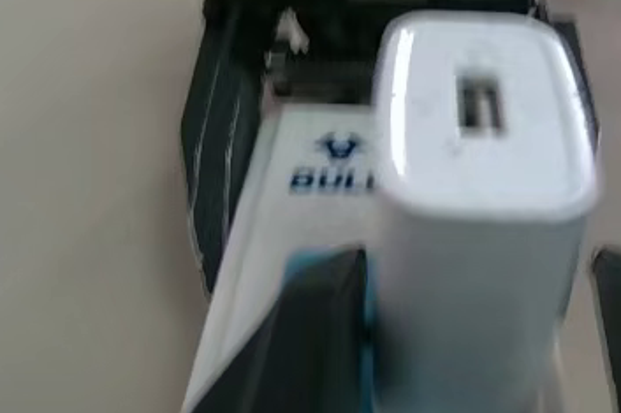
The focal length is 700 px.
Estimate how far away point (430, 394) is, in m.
0.090
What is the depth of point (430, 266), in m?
0.076
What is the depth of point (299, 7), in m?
0.169
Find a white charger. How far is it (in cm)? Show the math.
Position in the image: (488, 180)
Endpoints: (377, 225), (583, 229)
Apparent size = sqrt((583 - 377)**2 + (229 - 225)**2) = 206 px
Real size ~ 2.2 cm
Distance from the camera = focal length * real size / apparent size = 700 * 2.2 / 206 = 7.5 cm
